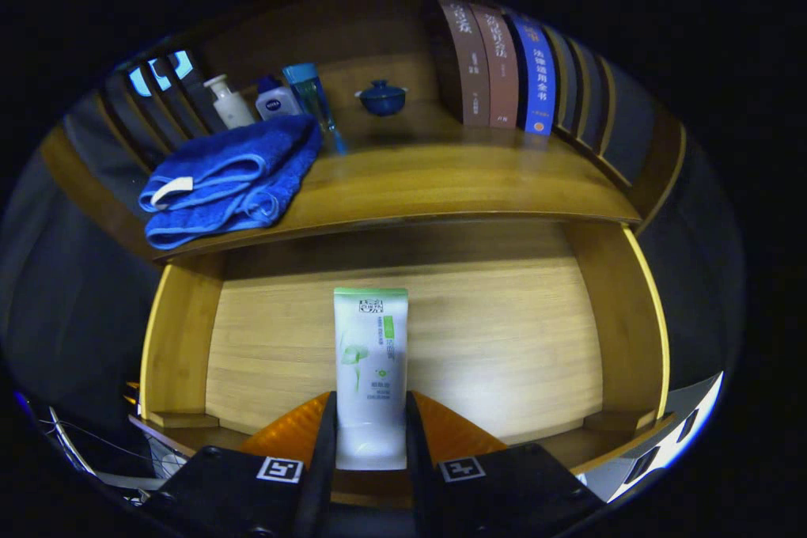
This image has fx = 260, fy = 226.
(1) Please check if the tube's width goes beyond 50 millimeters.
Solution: Nope.
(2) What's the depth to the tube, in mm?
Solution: 123 millimeters.
